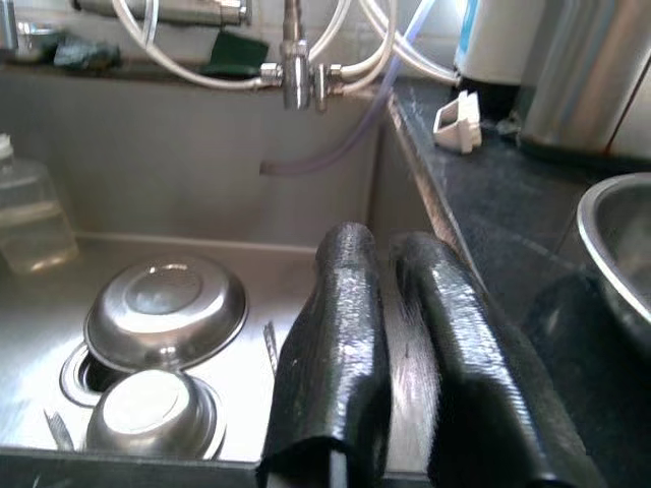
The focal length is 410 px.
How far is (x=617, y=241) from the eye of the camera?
175 millimetres

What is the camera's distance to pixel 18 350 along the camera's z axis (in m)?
0.428

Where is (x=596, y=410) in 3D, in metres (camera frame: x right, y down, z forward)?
(0.084, 0.053, 0.127)

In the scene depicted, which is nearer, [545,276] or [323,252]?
[323,252]

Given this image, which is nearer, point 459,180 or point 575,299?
point 575,299

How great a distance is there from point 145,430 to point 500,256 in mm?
282

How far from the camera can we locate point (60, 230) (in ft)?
1.681

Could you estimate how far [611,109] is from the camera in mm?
274

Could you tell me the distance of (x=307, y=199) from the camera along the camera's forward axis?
0.535 meters

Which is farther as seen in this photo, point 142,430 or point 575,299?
point 142,430

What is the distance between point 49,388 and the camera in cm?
39.3

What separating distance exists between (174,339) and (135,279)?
0.105 meters

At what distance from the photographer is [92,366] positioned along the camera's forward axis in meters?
0.420

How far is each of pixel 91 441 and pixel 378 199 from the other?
1.080 ft

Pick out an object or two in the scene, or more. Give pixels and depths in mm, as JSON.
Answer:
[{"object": "upturned bowl", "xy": [165, 310], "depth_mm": 452}]

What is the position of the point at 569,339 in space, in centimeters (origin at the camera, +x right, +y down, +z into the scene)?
(9.0, 3.6, 15.1)

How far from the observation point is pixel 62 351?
1.409 feet

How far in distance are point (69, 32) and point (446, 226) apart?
0.520 metres
